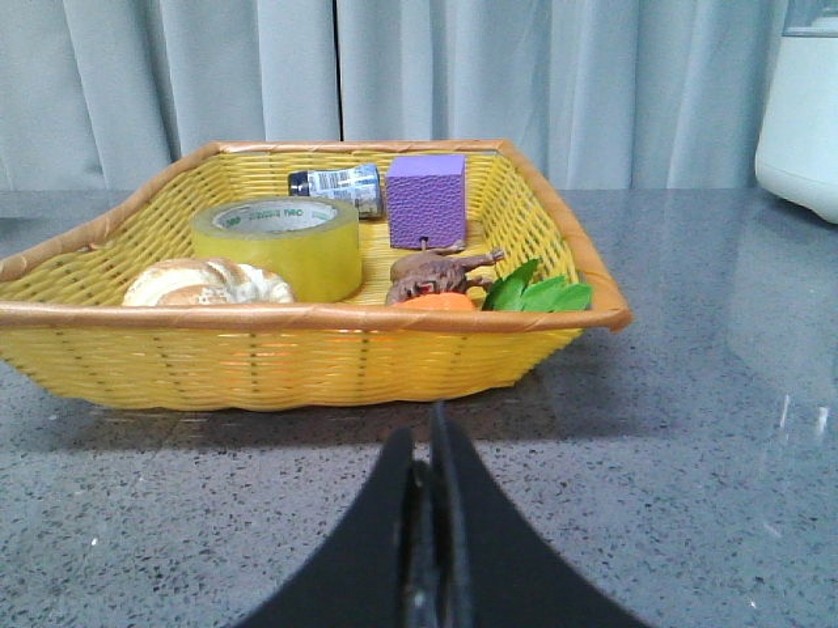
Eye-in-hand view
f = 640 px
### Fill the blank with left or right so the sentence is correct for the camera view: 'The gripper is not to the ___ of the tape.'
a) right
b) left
b

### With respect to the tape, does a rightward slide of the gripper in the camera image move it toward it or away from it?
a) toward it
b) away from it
b

